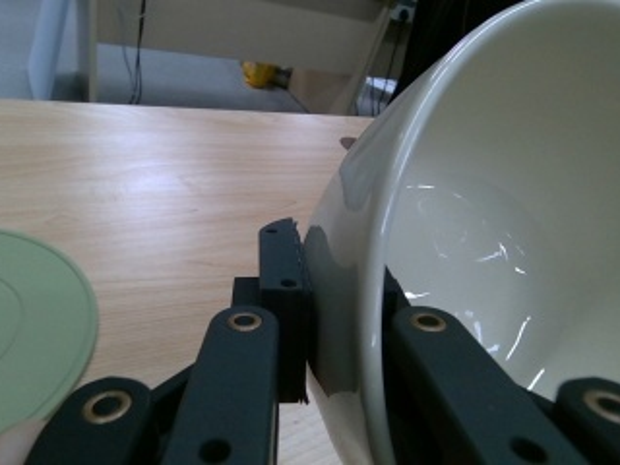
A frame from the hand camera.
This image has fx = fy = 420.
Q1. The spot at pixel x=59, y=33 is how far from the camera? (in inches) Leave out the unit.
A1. 55.0

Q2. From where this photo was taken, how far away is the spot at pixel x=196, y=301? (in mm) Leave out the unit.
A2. 272

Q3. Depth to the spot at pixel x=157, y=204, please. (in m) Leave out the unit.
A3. 0.333

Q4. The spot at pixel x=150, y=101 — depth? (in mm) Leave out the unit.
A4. 1874

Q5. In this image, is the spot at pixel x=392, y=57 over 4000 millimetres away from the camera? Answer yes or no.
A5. no

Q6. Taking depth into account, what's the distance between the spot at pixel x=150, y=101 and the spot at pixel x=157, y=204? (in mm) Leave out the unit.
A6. 1758

